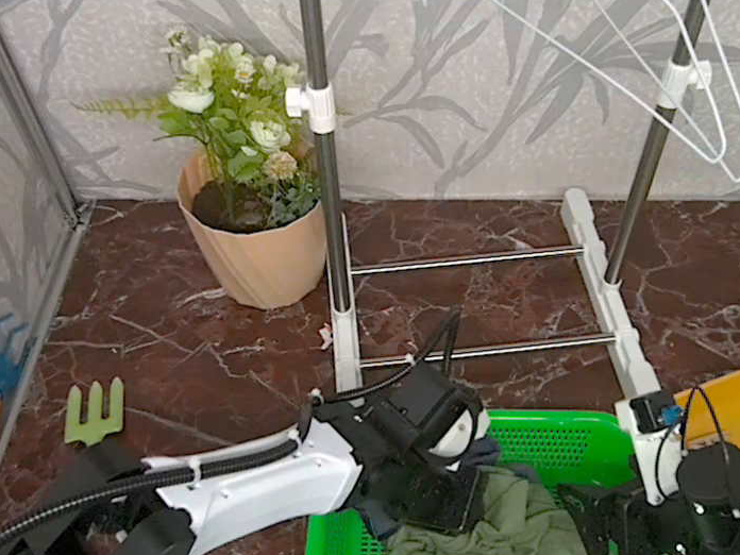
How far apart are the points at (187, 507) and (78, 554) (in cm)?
7.6
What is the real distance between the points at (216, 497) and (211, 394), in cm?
53.9
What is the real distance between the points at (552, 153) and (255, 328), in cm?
52.0
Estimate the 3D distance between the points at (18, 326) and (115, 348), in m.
0.167
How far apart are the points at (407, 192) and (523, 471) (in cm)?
54.2
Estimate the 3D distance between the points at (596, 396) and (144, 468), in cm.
66.3
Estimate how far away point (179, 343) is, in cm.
106.6
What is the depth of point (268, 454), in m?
0.564
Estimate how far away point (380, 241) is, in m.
1.189
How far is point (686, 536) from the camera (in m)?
0.637
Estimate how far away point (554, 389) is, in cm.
102.2
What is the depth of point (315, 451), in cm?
59.6
